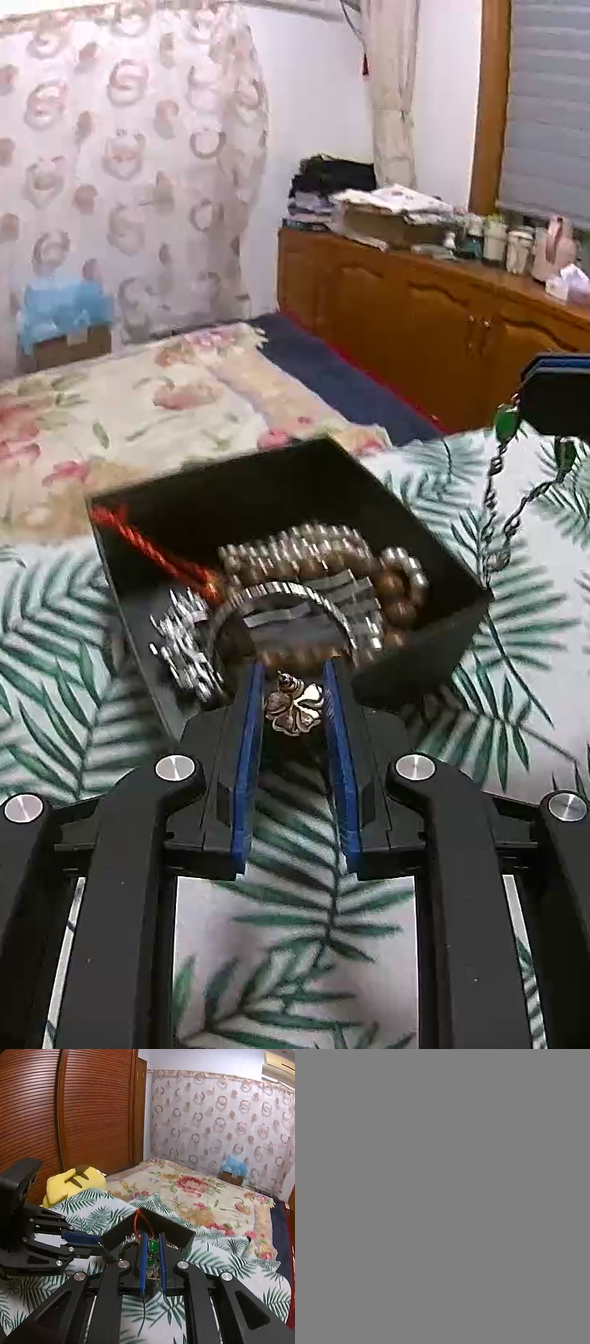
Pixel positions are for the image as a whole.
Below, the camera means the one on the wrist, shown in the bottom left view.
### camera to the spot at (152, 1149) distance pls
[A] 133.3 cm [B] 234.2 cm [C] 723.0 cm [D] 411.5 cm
B

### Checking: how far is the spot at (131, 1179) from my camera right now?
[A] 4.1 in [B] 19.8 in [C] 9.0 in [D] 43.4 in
D

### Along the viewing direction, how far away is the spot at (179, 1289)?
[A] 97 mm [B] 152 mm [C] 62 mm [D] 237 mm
C

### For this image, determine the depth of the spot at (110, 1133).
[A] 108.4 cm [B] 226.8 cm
A

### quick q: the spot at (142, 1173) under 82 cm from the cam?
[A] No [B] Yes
A

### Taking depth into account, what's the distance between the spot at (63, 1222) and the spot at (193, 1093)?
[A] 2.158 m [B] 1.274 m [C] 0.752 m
A

